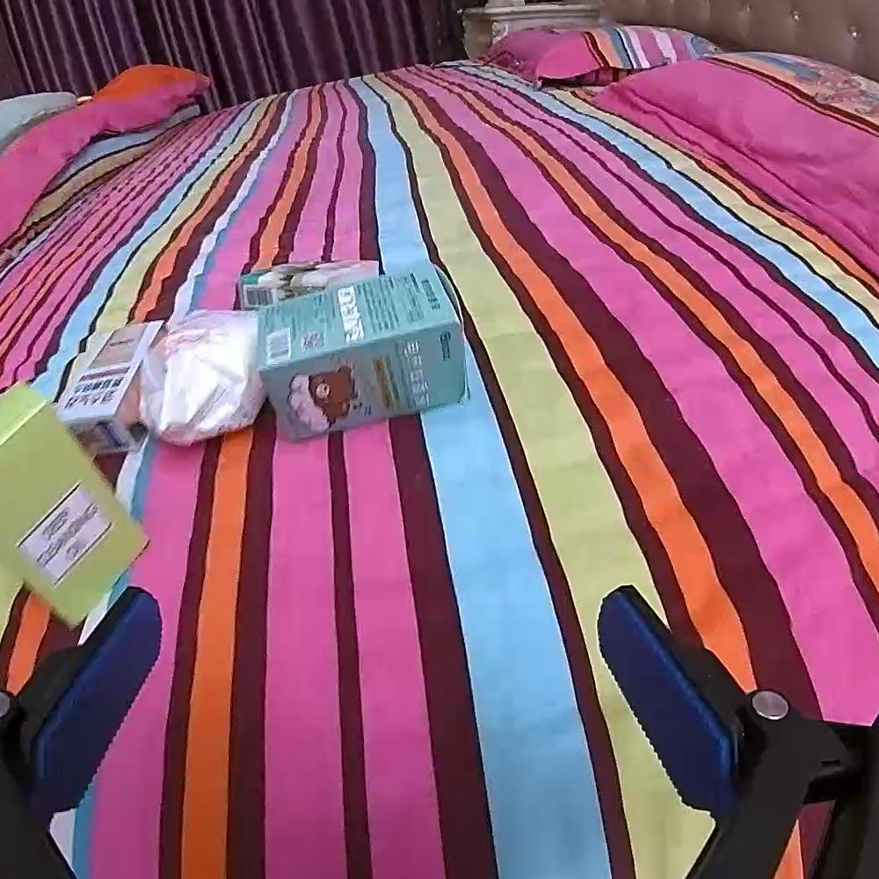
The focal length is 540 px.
I need to know whether the teal box near (374, 348) is too wide for fingers that open to 39 mm. Is it? Return a boolean.
True

To reach the lime-green box near (23, 483), does the teal box near (374, 348) need to go left or right, judging by the image?
left

In the image, to move the lime-green box near (23, 483) to the teal box near (374, 348), is the direction down or up?
up

